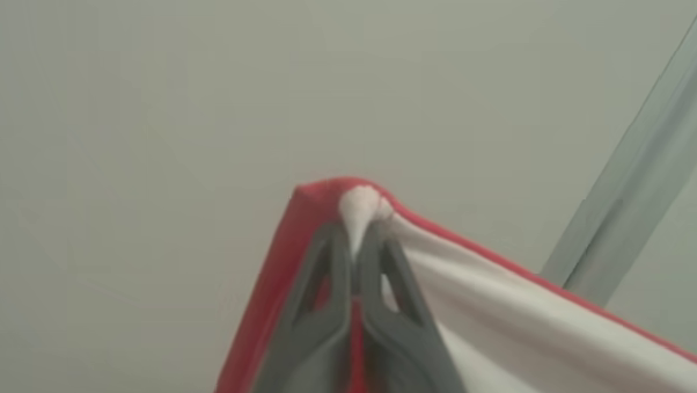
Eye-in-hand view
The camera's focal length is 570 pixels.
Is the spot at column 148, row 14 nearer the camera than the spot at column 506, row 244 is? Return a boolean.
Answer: True
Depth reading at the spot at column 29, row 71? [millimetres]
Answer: 320 millimetres.
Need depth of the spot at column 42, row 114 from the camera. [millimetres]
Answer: 327 millimetres.
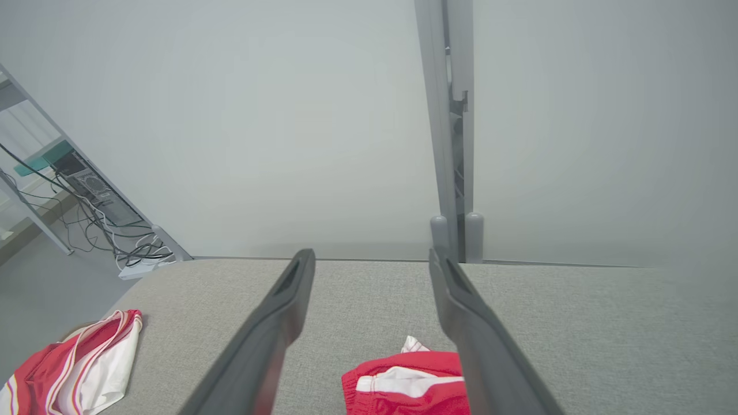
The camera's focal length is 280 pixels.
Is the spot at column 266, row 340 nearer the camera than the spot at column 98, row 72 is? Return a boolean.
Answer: True
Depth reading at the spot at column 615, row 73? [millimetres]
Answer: 375 millimetres.
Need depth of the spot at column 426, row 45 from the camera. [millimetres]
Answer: 413 millimetres.
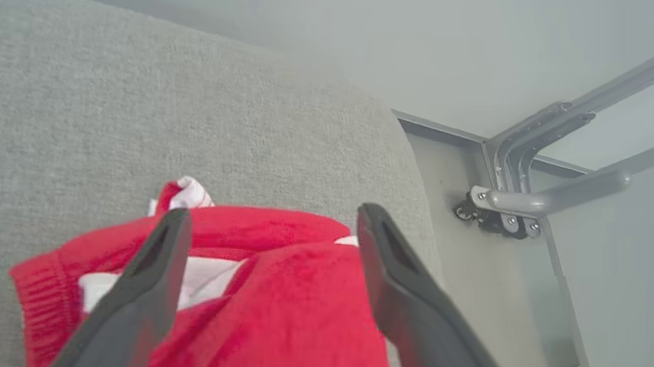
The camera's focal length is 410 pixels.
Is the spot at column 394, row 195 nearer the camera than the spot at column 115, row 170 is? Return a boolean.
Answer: False
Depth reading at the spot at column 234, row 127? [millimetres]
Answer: 269 millimetres.
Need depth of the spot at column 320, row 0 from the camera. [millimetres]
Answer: 539 millimetres.
